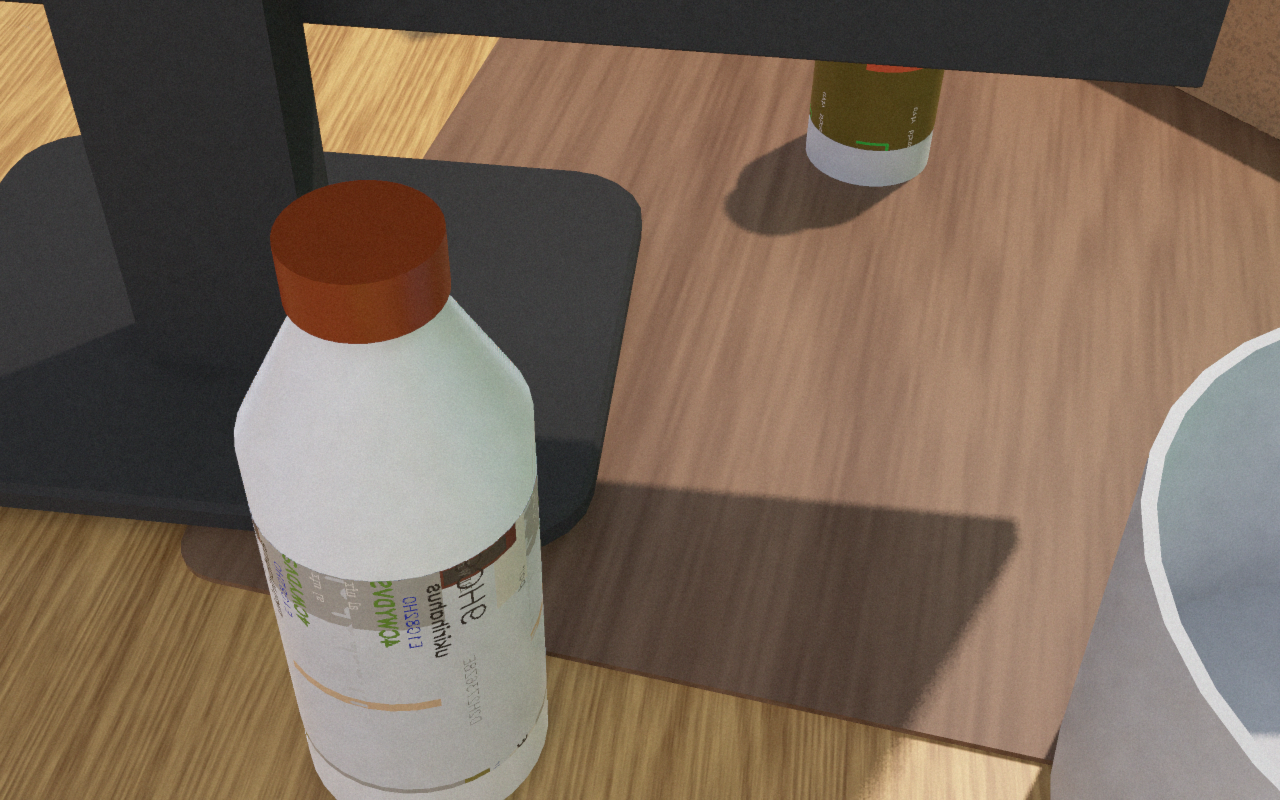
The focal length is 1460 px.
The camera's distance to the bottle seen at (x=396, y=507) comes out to 0.26 m.
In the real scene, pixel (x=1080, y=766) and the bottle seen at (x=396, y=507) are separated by 0.16 m, point to point.
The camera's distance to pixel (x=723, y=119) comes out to 0.55 m.
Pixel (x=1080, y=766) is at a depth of 0.31 m.
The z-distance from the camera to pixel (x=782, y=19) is 0.36 m.
